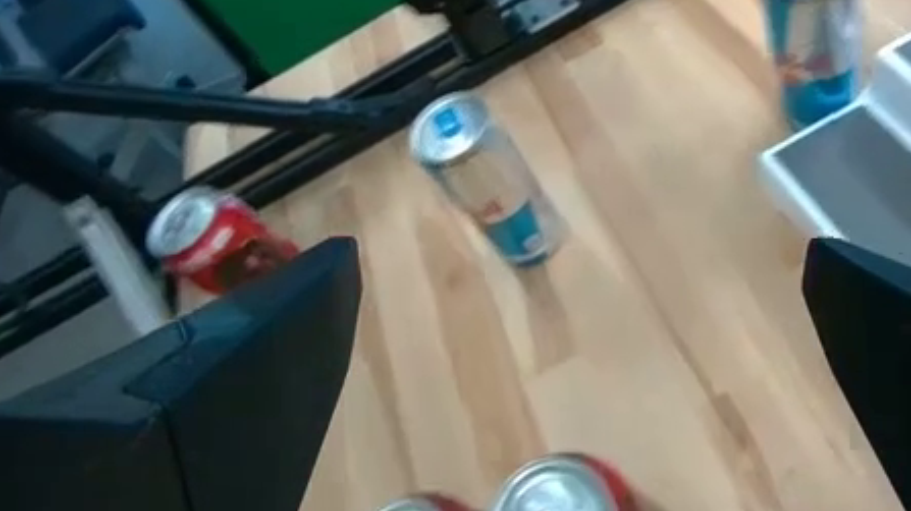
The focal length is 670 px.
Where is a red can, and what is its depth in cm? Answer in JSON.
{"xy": [217, 247], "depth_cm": 44.8}
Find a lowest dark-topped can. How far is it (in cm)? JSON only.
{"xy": [565, 493], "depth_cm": 26.2}
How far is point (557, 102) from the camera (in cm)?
56.3
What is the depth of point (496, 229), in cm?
43.4
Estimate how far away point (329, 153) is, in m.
0.617
